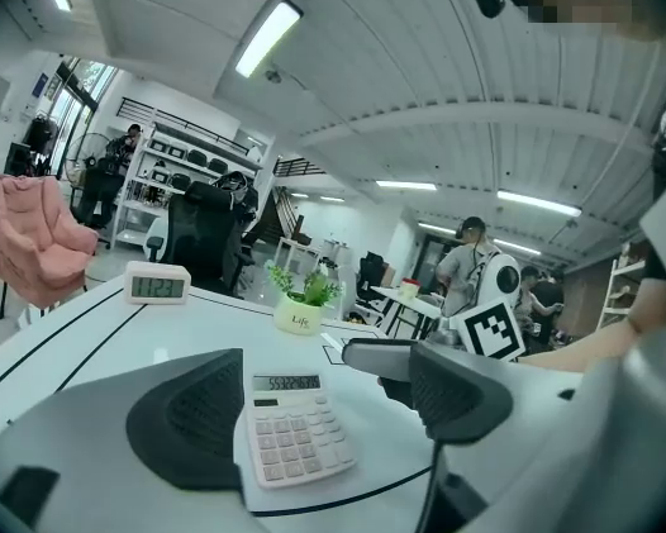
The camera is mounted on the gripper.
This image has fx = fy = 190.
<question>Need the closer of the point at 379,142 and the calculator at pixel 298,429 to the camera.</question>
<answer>The calculator at pixel 298,429</answer>
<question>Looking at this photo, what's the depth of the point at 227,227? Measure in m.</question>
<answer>1.4 meters</answer>
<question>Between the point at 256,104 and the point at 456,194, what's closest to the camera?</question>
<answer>The point at 256,104</answer>
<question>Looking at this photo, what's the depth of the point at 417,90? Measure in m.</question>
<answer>1.5 meters</answer>
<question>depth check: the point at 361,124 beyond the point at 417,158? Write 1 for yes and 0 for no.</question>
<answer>0</answer>
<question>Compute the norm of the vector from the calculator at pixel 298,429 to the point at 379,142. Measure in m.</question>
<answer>3.6 meters</answer>
